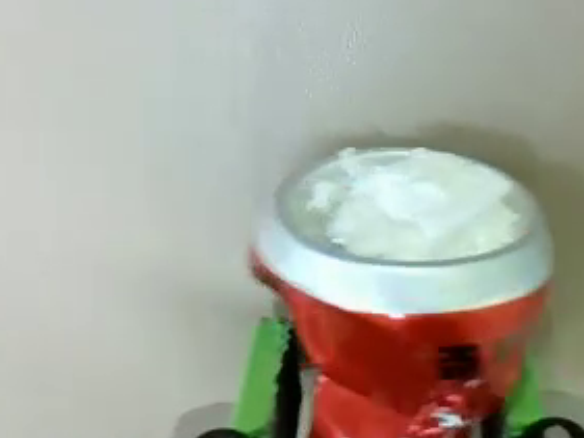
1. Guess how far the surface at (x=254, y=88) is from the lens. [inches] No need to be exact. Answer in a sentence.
The camera sees the surface at (x=254, y=88) at a depth of 6 in.
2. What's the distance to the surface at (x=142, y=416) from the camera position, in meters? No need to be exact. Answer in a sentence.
Relative to the camera, the surface at (x=142, y=416) sits at a depth of 0.19 m.
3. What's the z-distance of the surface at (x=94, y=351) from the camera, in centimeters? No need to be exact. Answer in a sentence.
From the lens, the surface at (x=94, y=351) is about 18 cm away.
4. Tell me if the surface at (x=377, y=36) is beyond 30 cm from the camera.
No
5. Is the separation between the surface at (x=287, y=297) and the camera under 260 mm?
Yes
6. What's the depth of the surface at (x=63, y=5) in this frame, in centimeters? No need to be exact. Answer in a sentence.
In this image, the depth of the surface at (x=63, y=5) is roughly 15 cm.
